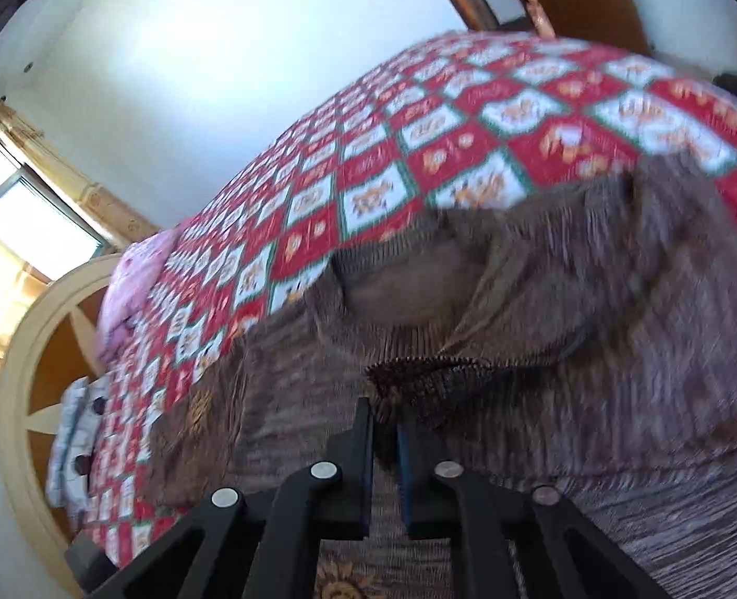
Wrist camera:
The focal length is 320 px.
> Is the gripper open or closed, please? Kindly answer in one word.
Closed
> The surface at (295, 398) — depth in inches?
8.9 inches, roughly.
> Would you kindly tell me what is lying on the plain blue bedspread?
The bedspread is actually red and white with a checked pattern, and a dark garment is lying on it.
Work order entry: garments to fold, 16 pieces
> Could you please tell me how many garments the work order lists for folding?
16 pieces
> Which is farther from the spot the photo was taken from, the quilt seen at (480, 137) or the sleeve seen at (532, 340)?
The quilt.
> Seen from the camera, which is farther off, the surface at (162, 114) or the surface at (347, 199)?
The surface at (162, 114) is deeper.
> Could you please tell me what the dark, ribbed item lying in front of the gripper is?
It is a piece of clothing that looks like a long-sleeved top.
